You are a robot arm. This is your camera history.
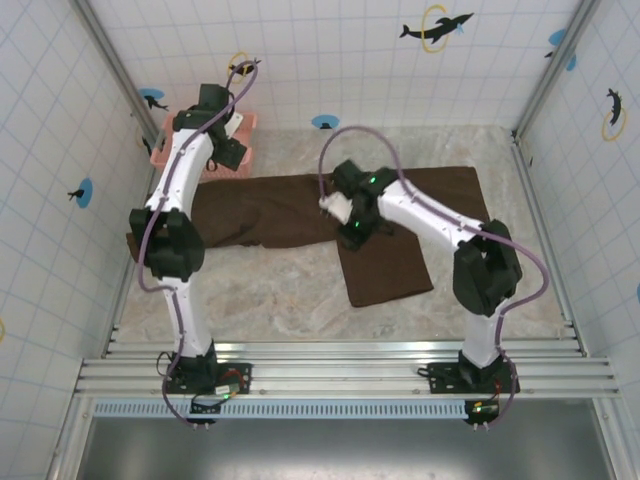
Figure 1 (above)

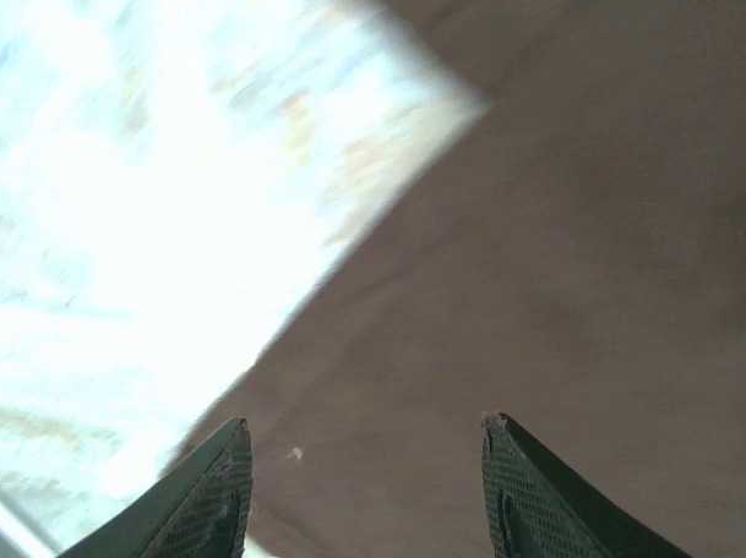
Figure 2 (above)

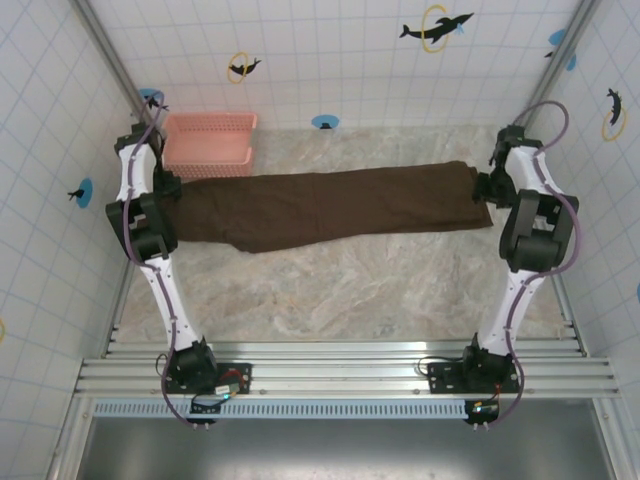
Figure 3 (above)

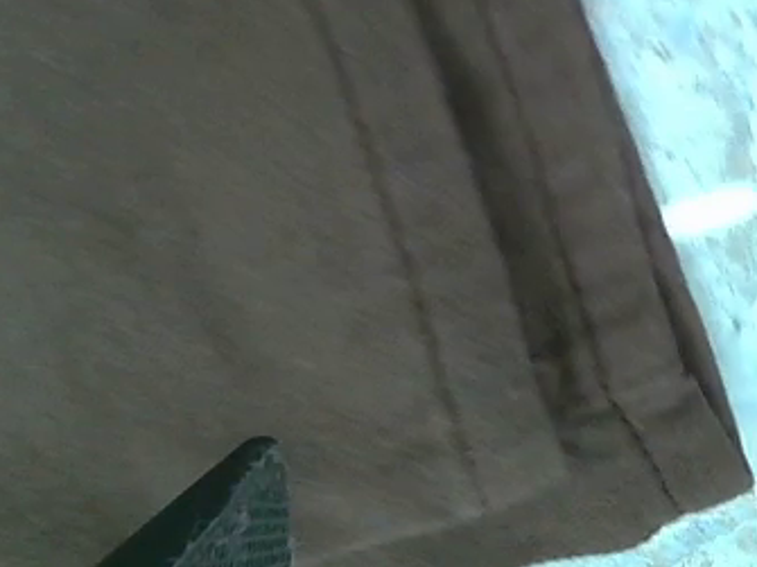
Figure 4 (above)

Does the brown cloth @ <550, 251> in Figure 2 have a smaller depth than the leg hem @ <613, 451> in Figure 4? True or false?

False

